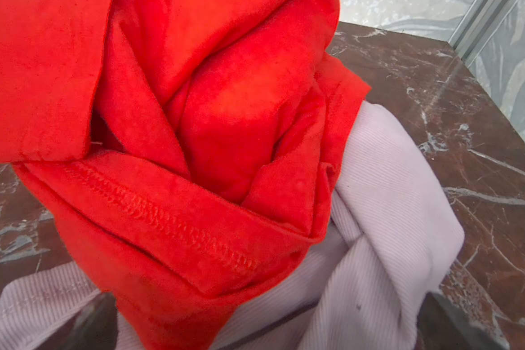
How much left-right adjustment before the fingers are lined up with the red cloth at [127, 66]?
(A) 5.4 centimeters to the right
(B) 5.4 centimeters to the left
(B) 5.4 centimeters to the left
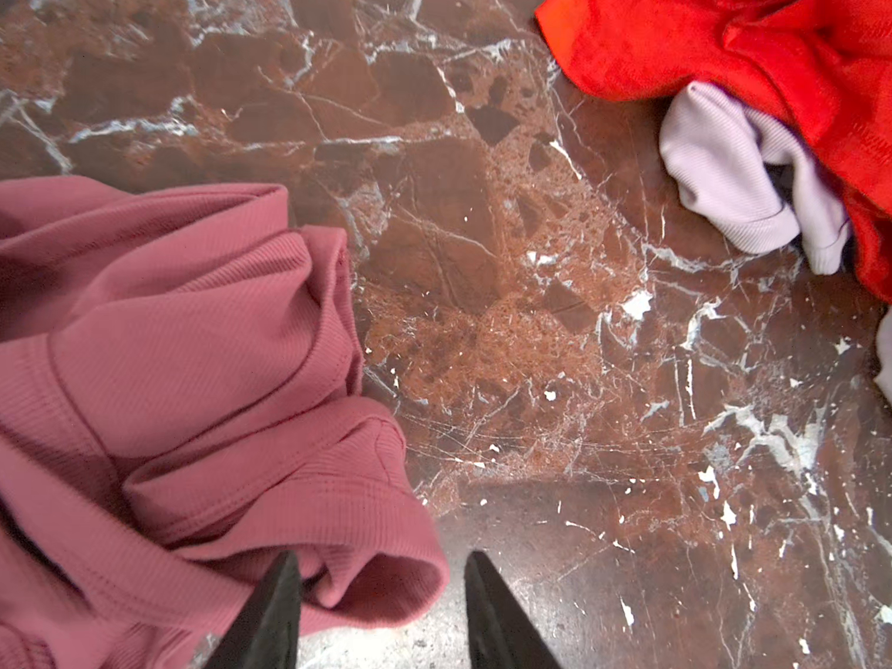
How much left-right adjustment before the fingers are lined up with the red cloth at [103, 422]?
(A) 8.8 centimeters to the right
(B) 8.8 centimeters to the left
(B) 8.8 centimeters to the left
